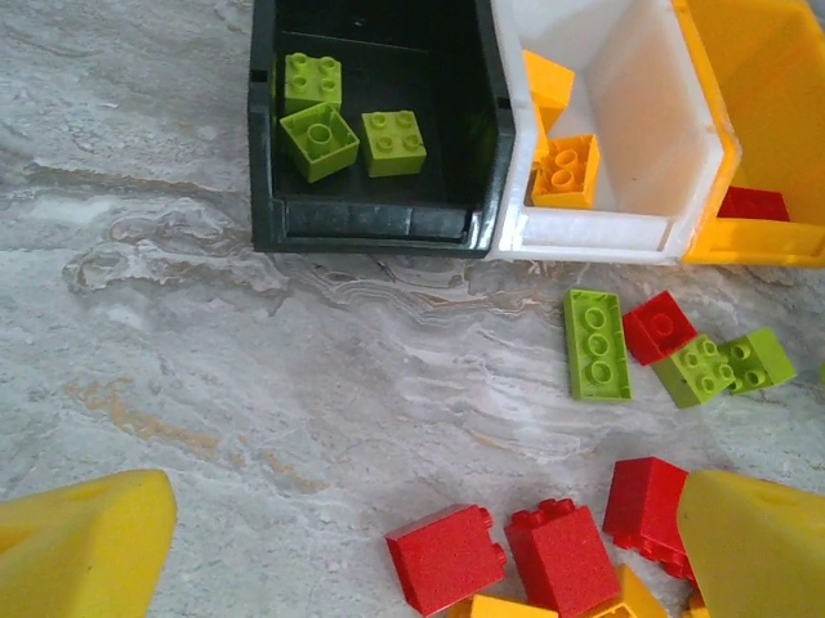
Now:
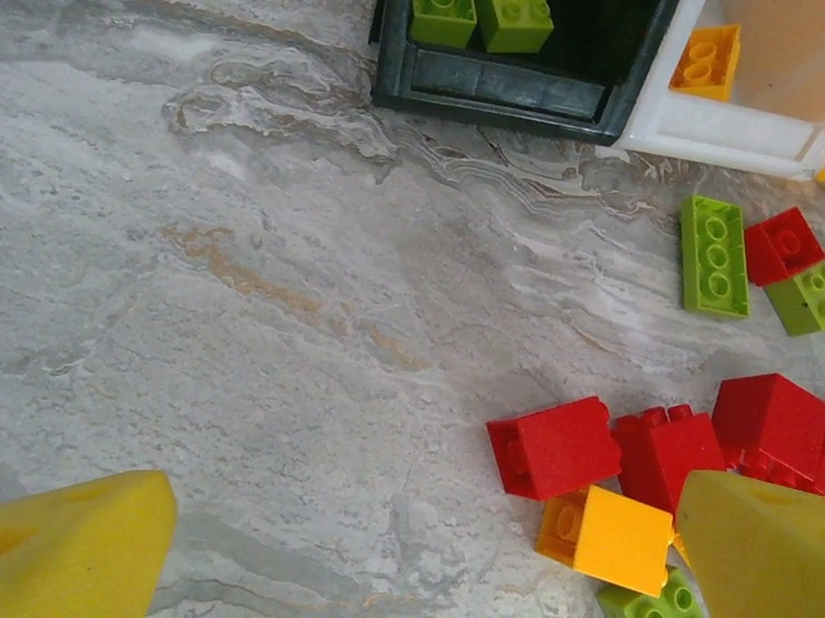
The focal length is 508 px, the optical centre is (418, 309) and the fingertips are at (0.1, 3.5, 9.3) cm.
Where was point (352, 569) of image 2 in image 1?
out of view
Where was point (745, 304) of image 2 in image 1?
[628, 387]
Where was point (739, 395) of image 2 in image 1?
[626, 478]
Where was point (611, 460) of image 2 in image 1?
[493, 567]
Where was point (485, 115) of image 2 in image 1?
[359, 247]
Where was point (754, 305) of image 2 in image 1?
[644, 383]
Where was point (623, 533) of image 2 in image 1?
out of view
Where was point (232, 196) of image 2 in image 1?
[131, 346]
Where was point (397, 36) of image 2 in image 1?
[265, 196]
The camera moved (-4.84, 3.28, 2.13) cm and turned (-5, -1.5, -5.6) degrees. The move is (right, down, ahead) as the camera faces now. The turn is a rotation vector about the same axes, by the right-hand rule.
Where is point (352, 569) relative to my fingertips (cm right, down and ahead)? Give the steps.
Same point in image 1: out of view, so can't triangulate
Depth ≈ 19.5 cm
Right of the camera = (x - centre x) · depth / focal length = (352 - 418) · 19.5 / 508 = -2.5 cm
Down from the camera = (y - centre y) · depth / focal length = (569 - 309) · 19.5 / 508 = 10.0 cm
From the fingertips = (right, down, depth) - fingertips = (-2.5, 10.0, 19.5) - (0.1, 3.5, 9.3) = (-2.6, 6.5, 10.2) cm
Between the fingers? no
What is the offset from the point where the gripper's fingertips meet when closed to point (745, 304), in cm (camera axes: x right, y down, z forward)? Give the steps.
Same point in image 1: (628, 387)
Lens distortion: small
With the camera's turn undone = (628, 387) rotated by (5, 1.5, 5.6) degrees = (635, 363)
Parallax in x = 635 - 745 = -110 px
Pixels from centre = 635 - 418 = 217 px
Depth = (focal length · move right - pixels from centre · move ahead) / parallax = (508 · (-4.84) - 217 · 2.13) / (-110) = (-2458.72 - 462.21) / (-110) = -2920.93 / (-110) = 26.6 cm
Right of the camera ≈ 17.4 cm
Down from the camera ≈ -0.3 cm
From the fingertips = (right, down, depth) - fingertips = (17.4, -0.3, 26.6) - (0.1, 3.5, 9.3) = (17.3, -3.8, 17.3) cm
Between the fingers? no
